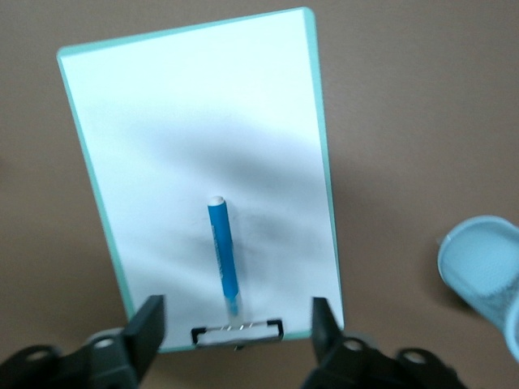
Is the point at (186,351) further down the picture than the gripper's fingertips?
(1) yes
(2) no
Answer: (1)
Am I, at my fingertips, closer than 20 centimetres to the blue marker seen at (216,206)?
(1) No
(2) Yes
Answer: (2)
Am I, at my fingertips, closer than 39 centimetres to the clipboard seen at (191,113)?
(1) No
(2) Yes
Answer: (2)
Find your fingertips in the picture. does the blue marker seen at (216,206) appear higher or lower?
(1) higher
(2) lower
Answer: (1)
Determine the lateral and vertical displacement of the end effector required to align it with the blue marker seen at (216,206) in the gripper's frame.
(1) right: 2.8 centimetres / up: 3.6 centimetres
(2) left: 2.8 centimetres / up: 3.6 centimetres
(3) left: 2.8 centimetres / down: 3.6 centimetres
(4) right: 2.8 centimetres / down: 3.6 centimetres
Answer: (2)
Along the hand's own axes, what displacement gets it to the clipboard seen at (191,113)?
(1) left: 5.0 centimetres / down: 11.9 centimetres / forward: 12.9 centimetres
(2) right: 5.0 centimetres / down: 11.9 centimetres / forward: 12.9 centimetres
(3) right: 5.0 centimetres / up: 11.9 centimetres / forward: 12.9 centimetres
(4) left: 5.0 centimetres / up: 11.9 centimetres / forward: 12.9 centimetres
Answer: (4)
